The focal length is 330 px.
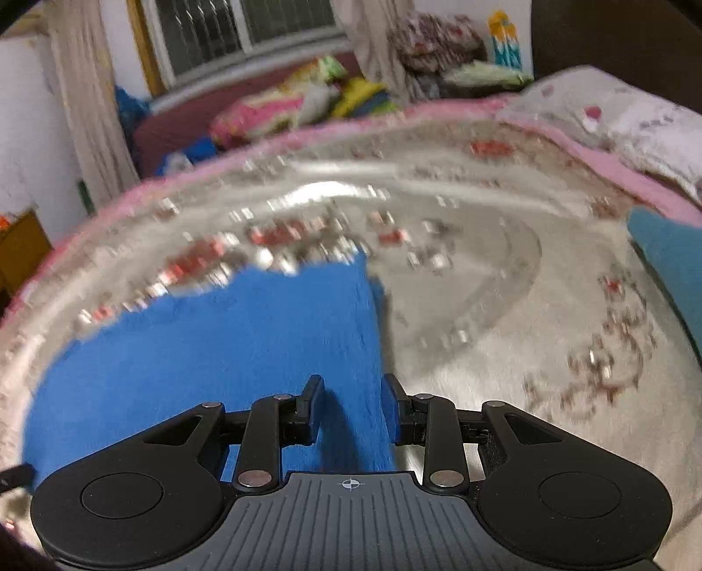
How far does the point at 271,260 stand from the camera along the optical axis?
36.2 centimetres

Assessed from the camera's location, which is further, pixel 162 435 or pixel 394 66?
pixel 394 66

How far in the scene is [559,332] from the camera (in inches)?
7.83

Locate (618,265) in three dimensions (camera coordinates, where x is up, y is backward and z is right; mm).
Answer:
(36, -240, 259)

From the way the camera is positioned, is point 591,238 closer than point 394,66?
Yes

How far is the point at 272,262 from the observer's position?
0.359 meters

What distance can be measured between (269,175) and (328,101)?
1061 millimetres

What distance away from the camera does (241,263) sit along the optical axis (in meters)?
0.370

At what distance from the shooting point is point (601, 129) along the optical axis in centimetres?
40.1

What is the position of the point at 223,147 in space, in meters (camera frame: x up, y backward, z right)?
(0.833, -1.519, -0.688)

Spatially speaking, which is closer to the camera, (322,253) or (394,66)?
(322,253)

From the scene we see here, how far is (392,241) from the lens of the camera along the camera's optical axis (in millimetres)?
346

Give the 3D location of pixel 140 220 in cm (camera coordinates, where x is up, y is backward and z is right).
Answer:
(19.3, -63.1, -49.3)

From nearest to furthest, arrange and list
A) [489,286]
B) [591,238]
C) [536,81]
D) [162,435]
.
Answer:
[162,435] → [489,286] → [591,238] → [536,81]

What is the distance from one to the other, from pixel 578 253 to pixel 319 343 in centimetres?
26.3

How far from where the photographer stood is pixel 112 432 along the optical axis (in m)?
0.172

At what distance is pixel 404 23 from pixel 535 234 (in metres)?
1.720

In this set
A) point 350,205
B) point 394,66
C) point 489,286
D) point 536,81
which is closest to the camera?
point 489,286

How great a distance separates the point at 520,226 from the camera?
32.3cm

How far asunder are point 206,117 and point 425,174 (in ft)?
6.032

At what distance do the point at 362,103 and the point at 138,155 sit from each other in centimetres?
157.3

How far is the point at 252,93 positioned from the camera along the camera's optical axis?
1614mm

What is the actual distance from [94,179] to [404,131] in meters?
2.133
